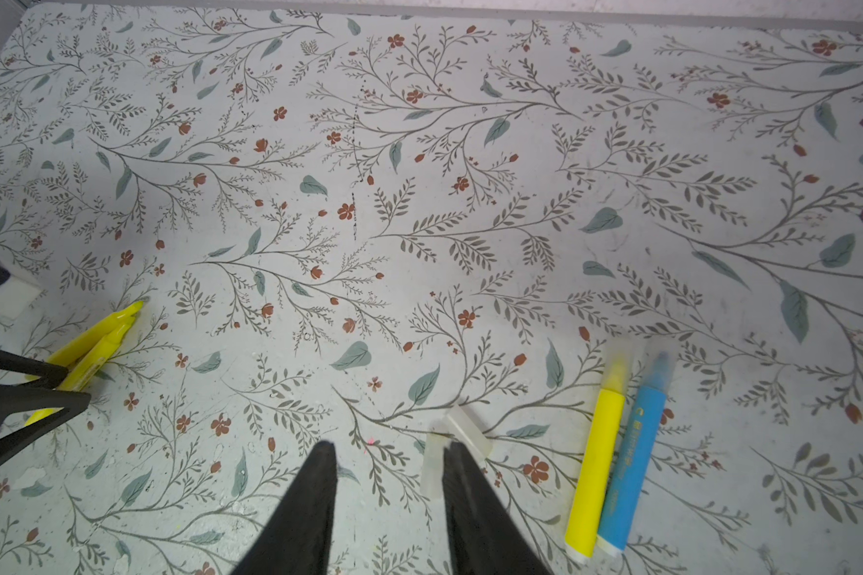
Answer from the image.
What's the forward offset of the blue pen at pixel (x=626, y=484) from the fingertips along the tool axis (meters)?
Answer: I'd say 0.070 m.
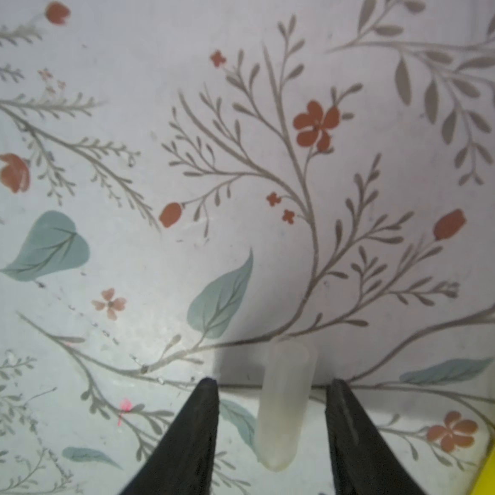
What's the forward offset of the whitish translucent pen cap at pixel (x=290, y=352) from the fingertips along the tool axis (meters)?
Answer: I'd say 0.006 m.
